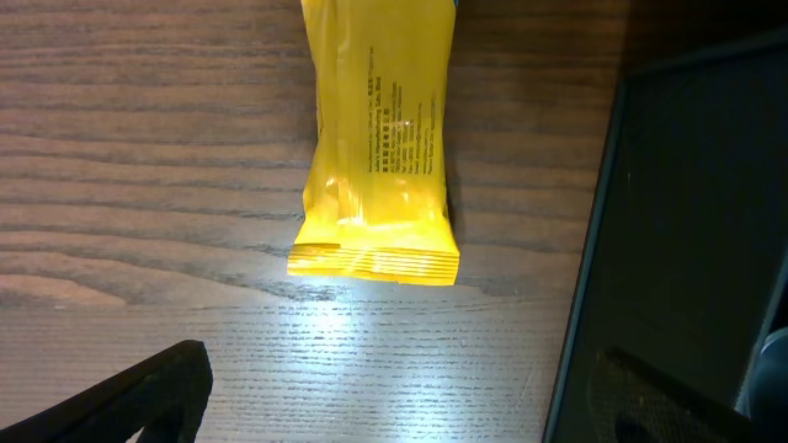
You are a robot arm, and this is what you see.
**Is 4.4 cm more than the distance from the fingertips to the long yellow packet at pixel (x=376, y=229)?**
Nope

